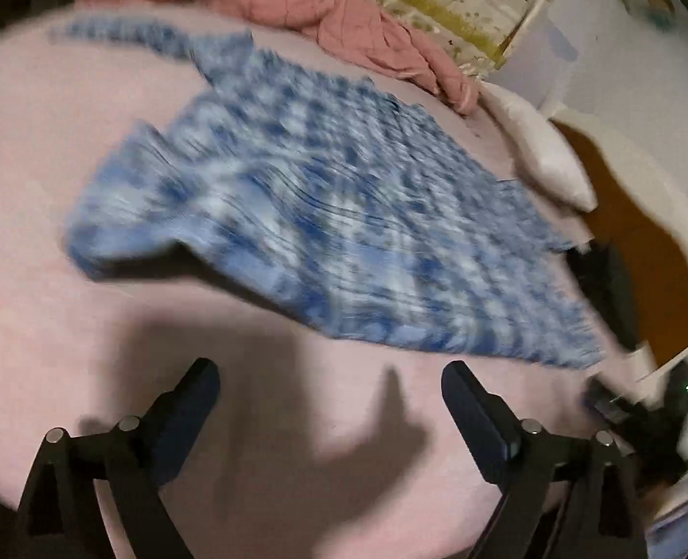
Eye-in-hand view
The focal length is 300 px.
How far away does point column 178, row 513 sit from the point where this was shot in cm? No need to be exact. 7 cm.
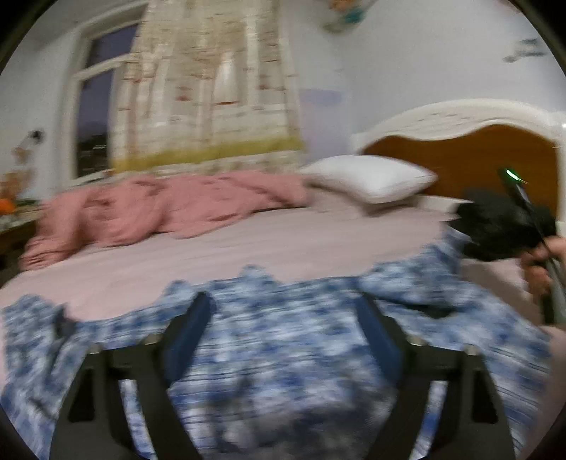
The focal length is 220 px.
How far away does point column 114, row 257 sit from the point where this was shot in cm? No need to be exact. 60 cm.
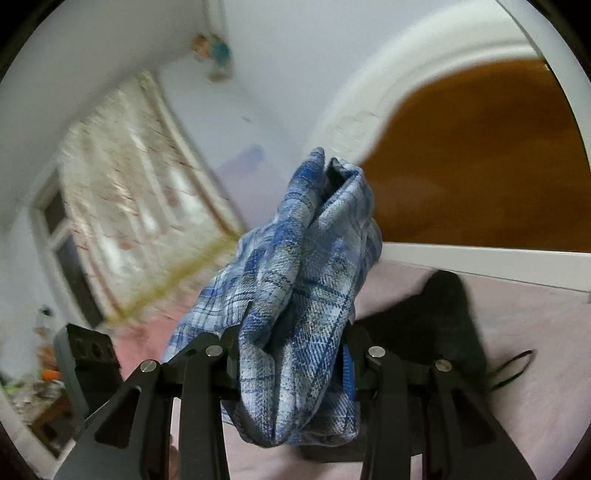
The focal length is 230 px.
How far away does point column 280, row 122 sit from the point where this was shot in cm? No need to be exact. 107 cm.
